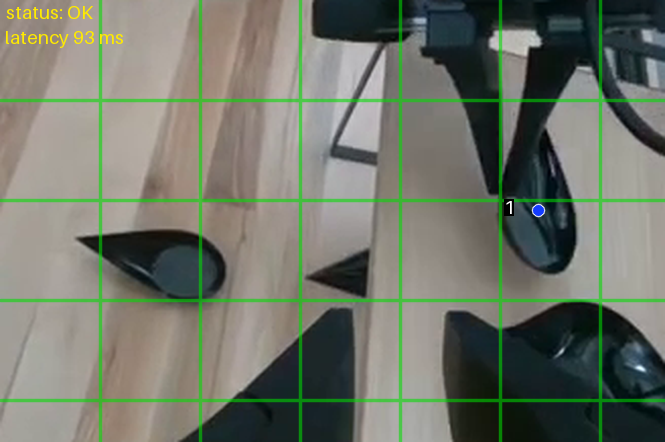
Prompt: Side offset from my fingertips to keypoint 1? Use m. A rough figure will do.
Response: Right: 0.09m.

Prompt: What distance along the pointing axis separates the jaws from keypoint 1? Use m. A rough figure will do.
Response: 0.22m.

